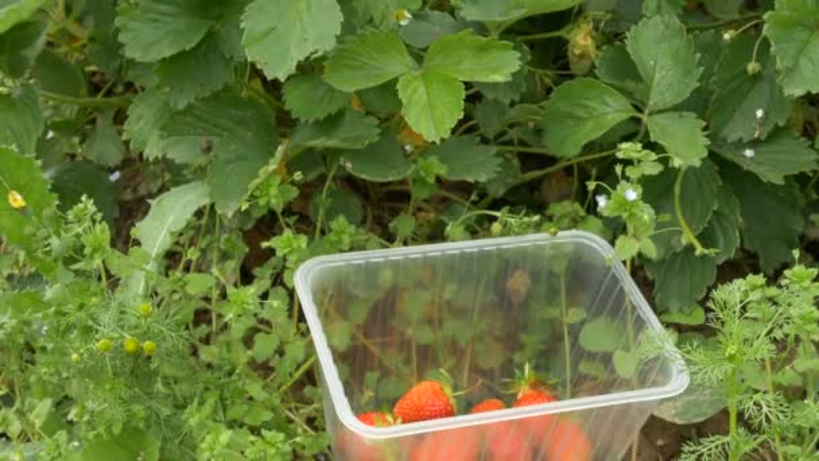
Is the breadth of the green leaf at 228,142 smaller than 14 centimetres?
Yes.
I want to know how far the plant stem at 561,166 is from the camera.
92.3 centimetres.
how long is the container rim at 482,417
17.7 centimetres.
